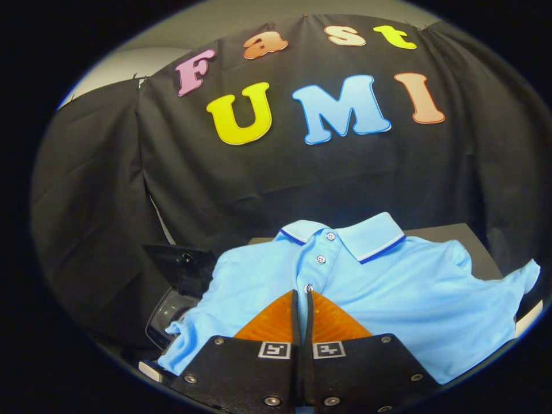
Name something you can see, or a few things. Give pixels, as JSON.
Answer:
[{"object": "polo shirt", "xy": [387, 287]}]

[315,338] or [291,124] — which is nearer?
[315,338]

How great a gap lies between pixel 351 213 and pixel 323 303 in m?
0.72

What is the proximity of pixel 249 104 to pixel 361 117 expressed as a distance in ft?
1.58

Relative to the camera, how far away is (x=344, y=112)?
614 millimetres

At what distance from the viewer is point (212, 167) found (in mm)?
858

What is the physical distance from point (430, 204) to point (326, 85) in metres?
0.73

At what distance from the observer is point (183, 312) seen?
0.48 m

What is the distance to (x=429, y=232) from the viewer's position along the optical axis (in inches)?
12.80

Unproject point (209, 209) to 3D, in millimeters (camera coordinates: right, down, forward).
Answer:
(-348, 9, 932)

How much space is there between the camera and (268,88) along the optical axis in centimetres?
67.4

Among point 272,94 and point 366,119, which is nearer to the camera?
point 366,119

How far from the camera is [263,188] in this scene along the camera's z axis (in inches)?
33.34

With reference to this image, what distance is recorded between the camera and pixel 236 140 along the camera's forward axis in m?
0.80

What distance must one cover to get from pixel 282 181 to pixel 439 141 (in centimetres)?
71.8

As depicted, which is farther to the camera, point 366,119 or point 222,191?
point 222,191

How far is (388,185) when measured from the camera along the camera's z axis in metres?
0.66

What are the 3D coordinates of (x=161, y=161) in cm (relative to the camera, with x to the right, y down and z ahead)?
(-61.8, -27.8, 84.2)
